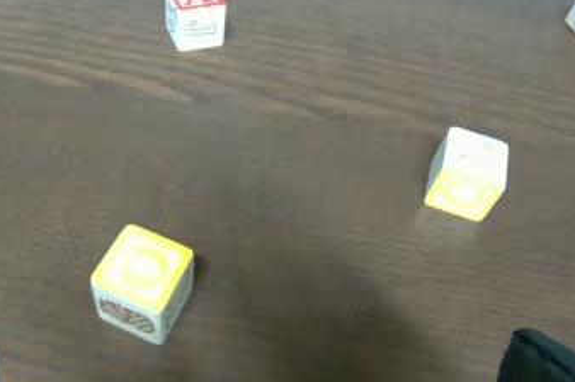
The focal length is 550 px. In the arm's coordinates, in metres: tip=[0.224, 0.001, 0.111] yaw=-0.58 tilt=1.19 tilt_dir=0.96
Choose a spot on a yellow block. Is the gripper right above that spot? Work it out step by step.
Yellow block: pixel (142, 269)
Going straight down, the gripper lands: below the image
Offset right in the image ≈ -0.029 m
Offset up in the image ≈ 0.070 m
Image right, in the arm's axes = (cos(yaw), sin(yaw)) = (cos(-0.58), sin(-0.58)) = (0.836, -0.548)
Image up, in the arm's axes = (-sin(yaw), cos(yaw)) = (0.548, 0.836)
Move = offset right · image right + offset up · image up = -0.029 · (0.836, -0.548) + 0.070 · (0.548, 0.836) = (0.014, 0.074) m
Target = tip + move = (0.224, 0.001) + (0.014, 0.074) = (0.238, 0.075) m
Distance to move = √(0.014² + 0.074²) = 0.075 m
Lined up (within 0.02 m)? 0.075 ≥ 0.02, so no
